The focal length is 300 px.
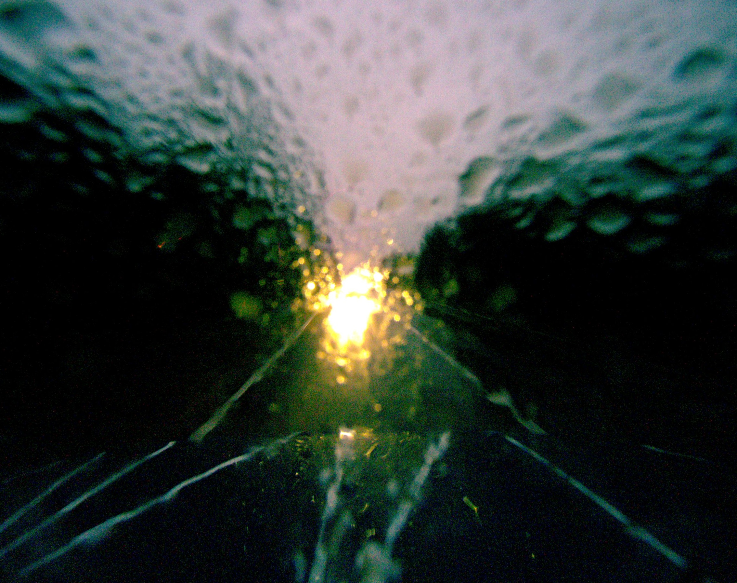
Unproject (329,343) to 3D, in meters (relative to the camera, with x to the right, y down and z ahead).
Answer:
(-1.02, 1.35, 7.67)

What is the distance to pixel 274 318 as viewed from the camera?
13.6m

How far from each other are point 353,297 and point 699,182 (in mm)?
20915

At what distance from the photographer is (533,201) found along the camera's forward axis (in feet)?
71.0

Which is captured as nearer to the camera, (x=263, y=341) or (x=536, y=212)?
(x=263, y=341)

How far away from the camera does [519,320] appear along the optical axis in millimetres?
10935

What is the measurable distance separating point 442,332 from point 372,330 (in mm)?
2079

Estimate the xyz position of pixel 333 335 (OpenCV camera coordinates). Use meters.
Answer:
(-1.04, 1.30, 8.69)

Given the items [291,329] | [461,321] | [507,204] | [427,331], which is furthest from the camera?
[507,204]

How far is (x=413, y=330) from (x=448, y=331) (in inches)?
39.5

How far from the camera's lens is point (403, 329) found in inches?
375

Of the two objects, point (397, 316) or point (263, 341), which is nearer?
point (263, 341)

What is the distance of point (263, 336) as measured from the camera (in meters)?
9.20

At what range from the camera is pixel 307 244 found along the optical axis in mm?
52870

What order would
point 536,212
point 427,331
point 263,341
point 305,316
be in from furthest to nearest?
point 536,212 → point 305,316 → point 427,331 → point 263,341

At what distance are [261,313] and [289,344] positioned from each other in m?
9.34

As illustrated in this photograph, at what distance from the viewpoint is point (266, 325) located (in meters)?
11.9

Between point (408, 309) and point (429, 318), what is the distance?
3045 mm

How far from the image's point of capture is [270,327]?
1108 centimetres

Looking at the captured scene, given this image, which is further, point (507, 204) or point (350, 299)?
point (507, 204)

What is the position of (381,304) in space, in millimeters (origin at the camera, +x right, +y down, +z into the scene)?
(701, 770, 17914)

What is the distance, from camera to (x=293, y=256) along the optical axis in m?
42.3

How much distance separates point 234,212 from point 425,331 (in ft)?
51.7
